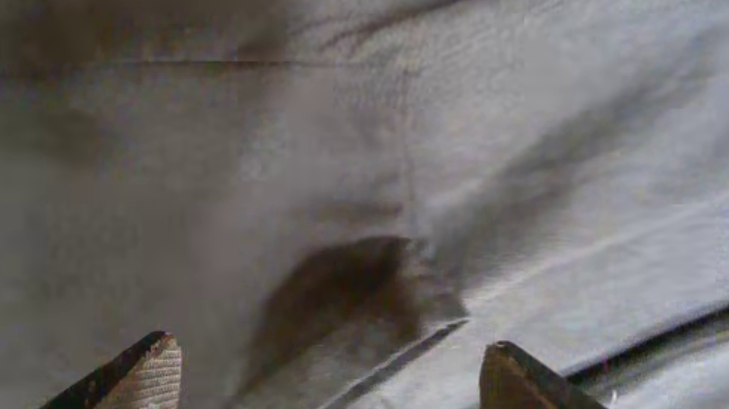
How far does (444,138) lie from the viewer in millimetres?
143

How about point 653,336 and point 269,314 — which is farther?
point 653,336

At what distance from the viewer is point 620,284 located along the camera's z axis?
0.187 metres

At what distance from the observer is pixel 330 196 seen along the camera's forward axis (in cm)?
14.4

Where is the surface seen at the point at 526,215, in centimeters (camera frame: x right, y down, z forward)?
(5.3, 0.4, 16.3)

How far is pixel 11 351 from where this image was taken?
0.145 meters

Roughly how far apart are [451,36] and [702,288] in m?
0.150

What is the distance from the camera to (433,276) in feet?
0.546

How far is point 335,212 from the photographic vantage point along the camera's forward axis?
0.482 ft

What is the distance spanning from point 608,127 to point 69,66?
0.503 ft

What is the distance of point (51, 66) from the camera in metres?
0.111

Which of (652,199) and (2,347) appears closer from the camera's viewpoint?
(2,347)

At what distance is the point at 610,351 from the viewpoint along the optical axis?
20.4cm

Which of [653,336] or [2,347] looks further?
[653,336]

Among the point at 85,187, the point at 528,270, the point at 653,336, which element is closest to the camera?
the point at 85,187

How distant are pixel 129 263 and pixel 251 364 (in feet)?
0.183

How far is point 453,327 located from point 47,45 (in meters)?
0.152

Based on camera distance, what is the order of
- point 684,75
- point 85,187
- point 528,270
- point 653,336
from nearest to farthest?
point 85,187 < point 684,75 < point 528,270 < point 653,336

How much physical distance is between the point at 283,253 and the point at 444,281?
57 mm

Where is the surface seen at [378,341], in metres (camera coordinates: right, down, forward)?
(0.005, 0.048, 0.173)

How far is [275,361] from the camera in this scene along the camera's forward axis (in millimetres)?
169

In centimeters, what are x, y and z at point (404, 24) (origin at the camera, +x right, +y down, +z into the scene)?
(1.0, -4.7, 12.6)

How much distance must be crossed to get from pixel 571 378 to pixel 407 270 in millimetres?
97
